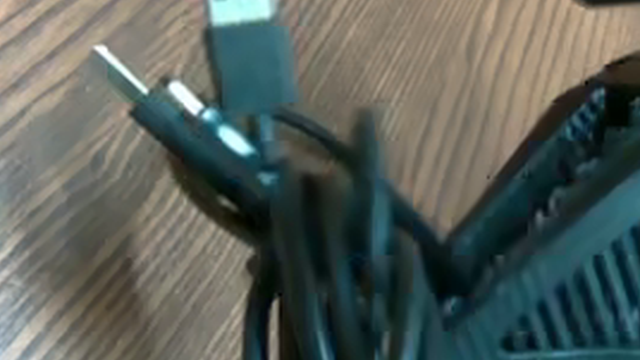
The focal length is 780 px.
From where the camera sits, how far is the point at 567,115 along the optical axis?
189mm

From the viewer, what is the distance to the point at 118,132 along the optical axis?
9.83 inches

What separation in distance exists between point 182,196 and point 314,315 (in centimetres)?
15.5

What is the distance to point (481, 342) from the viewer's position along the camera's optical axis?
0.151 metres

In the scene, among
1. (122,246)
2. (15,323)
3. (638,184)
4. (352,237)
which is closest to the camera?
(352,237)

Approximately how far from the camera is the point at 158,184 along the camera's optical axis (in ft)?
0.823

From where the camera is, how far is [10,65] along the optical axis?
0.781 feet

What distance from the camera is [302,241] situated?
0.375 ft

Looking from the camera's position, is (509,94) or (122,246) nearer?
(122,246)

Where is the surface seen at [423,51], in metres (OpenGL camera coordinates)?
(0.047, 0.057, -0.348)

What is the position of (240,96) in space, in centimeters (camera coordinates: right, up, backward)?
(-1.4, 1.5, -14.8)

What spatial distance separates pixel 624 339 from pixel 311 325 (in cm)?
8.4

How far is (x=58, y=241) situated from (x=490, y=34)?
24.1 centimetres

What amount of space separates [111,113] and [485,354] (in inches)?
5.86

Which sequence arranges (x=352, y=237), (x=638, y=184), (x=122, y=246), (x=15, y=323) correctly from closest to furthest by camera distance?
(x=352, y=237) → (x=638, y=184) → (x=15, y=323) → (x=122, y=246)

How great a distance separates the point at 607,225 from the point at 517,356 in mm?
32

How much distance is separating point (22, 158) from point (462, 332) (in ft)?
0.462

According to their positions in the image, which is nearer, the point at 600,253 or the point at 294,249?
the point at 294,249

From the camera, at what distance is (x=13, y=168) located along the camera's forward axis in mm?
227

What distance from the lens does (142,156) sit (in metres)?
0.251

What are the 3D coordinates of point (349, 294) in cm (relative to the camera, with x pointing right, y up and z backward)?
(0.4, -1.6, -10.5)

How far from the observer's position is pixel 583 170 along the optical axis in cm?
16.4

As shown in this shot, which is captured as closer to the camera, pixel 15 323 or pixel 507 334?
pixel 507 334
